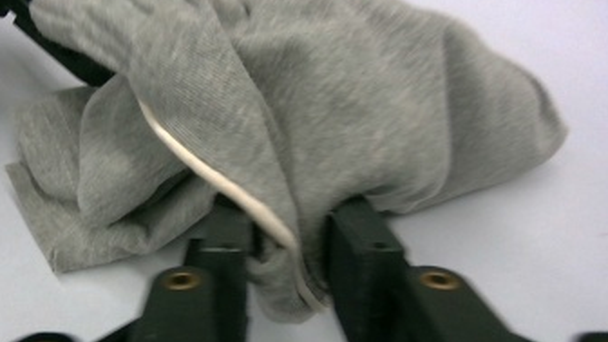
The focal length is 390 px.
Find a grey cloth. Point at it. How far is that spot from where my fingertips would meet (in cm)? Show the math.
Where the fingertips would meet: pixel (283, 214), depth ≈ 11.2 cm
Grey cloth: pixel (341, 111), depth ≈ 9.1 cm
Forward = object depth − fingertip depth = 9.1 − 11.2 = -2.1 cm
Right of the fingertips ≈ 1.2 cm
Down from the fingertips ≈ -2.5 cm
Distance = √(forward² + right² + down²) = √((-2.1)² + 1.2² + (-2.5)²) = 3.5 cm
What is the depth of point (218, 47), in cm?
9.2
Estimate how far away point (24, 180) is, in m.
0.166
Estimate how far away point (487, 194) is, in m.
0.182
